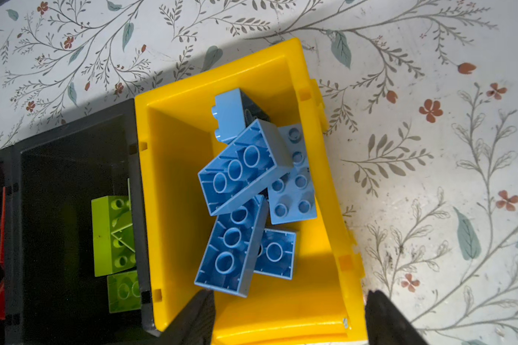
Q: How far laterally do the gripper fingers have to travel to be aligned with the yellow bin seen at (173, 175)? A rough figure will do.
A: left 9 cm
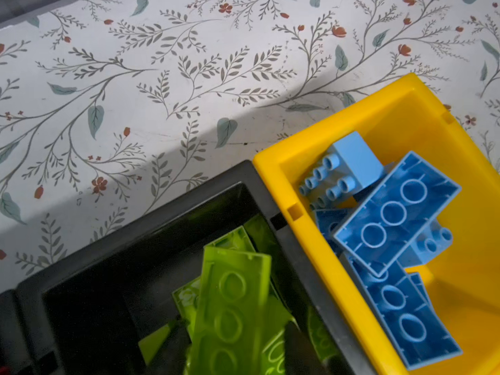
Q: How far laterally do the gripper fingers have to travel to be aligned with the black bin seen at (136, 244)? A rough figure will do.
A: left 5 cm
